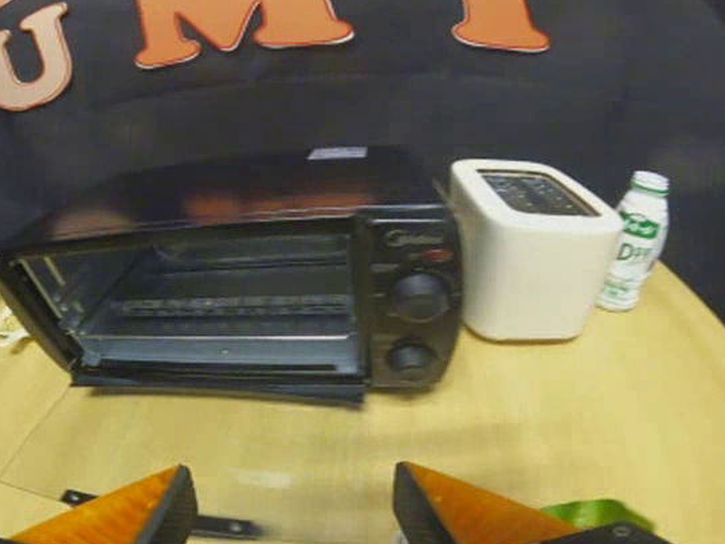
Prompt: Quick one: pixel x=595, y=58 or pixel x=188, y=206, which is farther out from the camera? Reply in plain English.
Response: Pixel x=595, y=58 is further away.

Prompt: What is the true 3D distance from pixel x=218, y=363 to the wooden table located at x=633, y=411? Reply in plain English.
Response: My estimate is 36.9 cm.

Prompt: Depth estimate for the wooden table located at x=633, y=411, please. Reply in plain English.
Response: About 31.7 cm from the camera.

Prompt: depth of pixel x=247, y=524
Reply in plain English.
Response: Maybe 24.8 cm.

Prompt: Tell me the distance from the camera to pixel x=218, y=363. Reply in plain English.
Response: I'd estimate 34.8 cm.

Prompt: Between pixel x=47, y=485 and pixel x=508, y=461, what's the distance? Reply in plain English.
Response: Looks like 38.9 cm.

